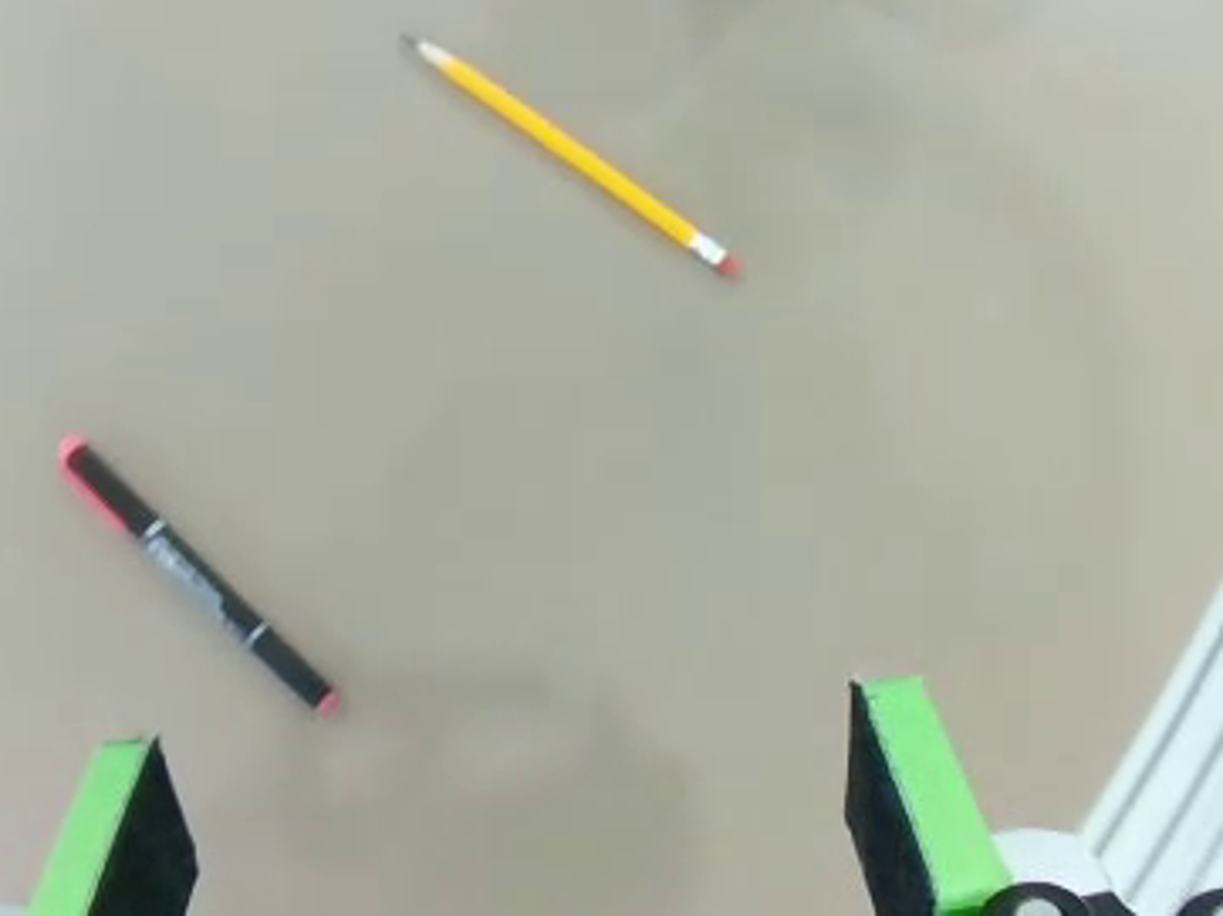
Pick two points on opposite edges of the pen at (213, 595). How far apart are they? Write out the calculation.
Physical size ≈ 13.9 cm
Opposite edges: (60, 442), (330, 712)
Apparent size = √((330 - 60)² + (712 - 442)²) = 382 px
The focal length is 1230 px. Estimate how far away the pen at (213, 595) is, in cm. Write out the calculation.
Depth = focal length × physical size / apparent size = 1230 × 13.9 / 382 = 44.8 cm
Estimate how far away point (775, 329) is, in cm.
44.8
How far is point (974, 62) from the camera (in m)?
0.48
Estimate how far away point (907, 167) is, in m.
0.46
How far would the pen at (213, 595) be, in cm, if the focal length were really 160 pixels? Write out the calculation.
Depth = focal length × physical size / apparent size = 160 × 13.9 / 382 = 5.8 cm
